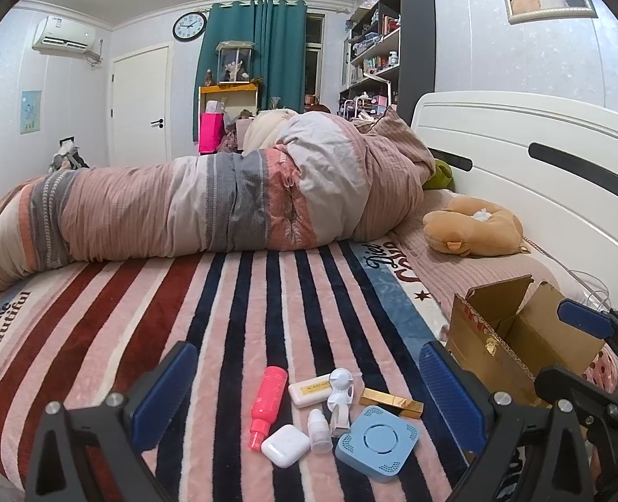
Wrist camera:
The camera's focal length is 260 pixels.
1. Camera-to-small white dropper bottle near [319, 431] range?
~24.7 cm
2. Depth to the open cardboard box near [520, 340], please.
~27.9 cm
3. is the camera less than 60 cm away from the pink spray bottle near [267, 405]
Yes
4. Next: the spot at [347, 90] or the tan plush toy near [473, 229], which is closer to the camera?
The tan plush toy near [473, 229]
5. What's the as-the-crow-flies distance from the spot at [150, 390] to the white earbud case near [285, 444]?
~24.0 cm
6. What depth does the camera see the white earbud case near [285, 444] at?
~23.4 cm
